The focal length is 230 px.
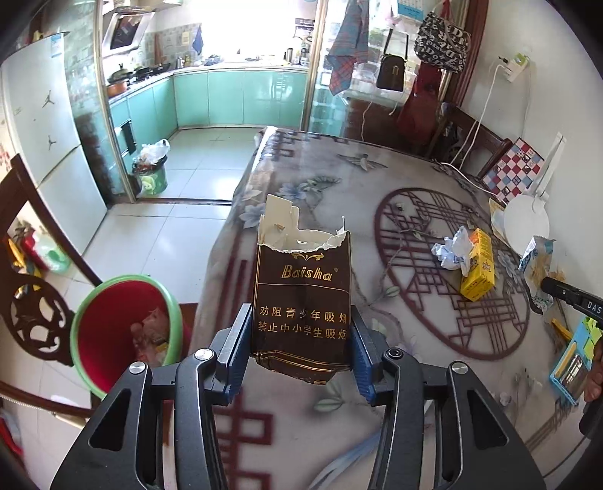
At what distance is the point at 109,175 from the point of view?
124.3 cm

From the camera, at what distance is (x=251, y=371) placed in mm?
222

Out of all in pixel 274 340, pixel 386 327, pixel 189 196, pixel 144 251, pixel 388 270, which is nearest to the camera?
pixel 274 340

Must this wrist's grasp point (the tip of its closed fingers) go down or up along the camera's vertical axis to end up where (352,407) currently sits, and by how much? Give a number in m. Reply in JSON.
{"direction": "down", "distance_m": 0.139}

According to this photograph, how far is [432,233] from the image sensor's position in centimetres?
40.5

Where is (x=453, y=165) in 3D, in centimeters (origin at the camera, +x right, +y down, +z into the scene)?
(71.7, -37.8, 83.7)

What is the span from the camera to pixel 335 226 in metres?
0.38

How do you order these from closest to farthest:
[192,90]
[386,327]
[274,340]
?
[274,340] < [386,327] < [192,90]

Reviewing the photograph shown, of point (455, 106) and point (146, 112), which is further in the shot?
point (146, 112)

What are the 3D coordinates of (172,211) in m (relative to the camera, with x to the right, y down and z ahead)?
(-0.847, -0.249, 1.394)

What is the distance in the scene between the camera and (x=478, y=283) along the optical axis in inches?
11.06

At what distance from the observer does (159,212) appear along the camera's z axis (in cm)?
137.9

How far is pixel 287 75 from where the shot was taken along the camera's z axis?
1.91m

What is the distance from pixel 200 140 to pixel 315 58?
5.672 ft

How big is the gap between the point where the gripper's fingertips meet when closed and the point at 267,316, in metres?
0.03

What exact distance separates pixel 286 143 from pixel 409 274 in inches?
17.24

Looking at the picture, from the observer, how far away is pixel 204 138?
2129 mm

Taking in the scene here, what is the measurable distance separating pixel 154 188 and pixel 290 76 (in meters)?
1.73

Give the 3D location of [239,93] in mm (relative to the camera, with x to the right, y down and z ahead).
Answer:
(-617, -1663, 2040)

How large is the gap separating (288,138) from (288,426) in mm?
622

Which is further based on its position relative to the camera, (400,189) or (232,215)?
(400,189)

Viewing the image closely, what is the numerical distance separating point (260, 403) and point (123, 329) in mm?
406

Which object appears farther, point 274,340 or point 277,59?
point 277,59

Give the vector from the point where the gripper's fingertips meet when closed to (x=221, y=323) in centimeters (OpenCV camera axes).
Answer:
(-8.8, 5.3, 12.2)

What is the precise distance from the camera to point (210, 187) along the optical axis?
158.9cm

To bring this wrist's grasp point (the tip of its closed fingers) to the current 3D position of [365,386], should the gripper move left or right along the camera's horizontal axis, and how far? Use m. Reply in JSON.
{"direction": "right", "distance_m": 0.026}

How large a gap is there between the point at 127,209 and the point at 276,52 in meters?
2.32
